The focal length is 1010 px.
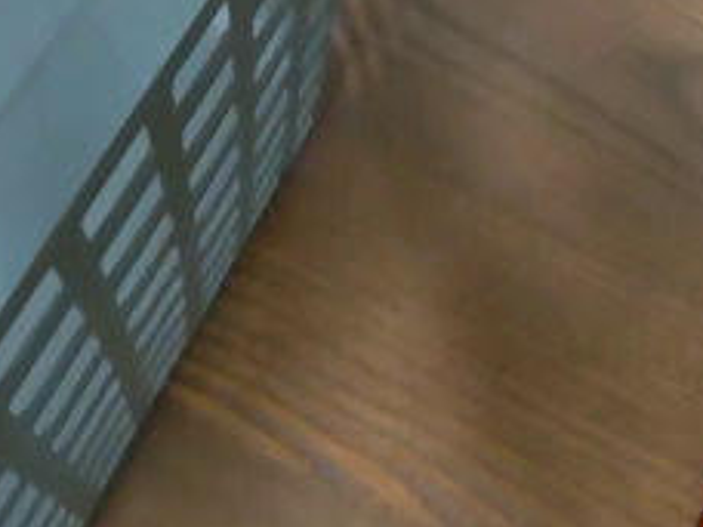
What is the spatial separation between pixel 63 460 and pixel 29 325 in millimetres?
88

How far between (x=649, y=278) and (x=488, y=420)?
10.2cm

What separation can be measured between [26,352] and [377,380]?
228 millimetres

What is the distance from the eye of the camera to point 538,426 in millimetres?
423

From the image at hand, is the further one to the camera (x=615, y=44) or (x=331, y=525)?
(x=615, y=44)

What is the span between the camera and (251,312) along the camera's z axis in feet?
1.451

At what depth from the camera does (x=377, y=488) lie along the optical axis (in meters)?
0.414

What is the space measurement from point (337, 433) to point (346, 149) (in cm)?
13.2

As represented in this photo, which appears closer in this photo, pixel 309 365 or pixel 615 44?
pixel 309 365

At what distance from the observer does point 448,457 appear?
418 mm

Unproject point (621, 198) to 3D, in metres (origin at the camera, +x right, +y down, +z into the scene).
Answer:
(0.128, -0.031, 0.466)

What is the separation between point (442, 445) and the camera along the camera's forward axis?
1.379 feet

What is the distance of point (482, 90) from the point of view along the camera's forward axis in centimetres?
48.6

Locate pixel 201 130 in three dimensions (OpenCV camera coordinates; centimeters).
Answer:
(-3.6, -3.3, 26.7)

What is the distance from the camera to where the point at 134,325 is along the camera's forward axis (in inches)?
11.58

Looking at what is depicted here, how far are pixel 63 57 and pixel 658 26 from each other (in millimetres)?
403

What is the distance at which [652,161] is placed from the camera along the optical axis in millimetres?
473

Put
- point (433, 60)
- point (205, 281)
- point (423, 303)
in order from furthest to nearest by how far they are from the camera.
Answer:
1. point (433, 60)
2. point (423, 303)
3. point (205, 281)

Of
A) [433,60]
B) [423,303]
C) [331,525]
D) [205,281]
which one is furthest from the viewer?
[433,60]

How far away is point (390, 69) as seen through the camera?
0.490 meters

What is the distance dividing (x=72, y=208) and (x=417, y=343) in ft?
0.947

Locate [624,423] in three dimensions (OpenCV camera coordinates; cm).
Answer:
(11.9, 7.0, 42.4)

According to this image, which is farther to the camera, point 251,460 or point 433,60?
point 433,60
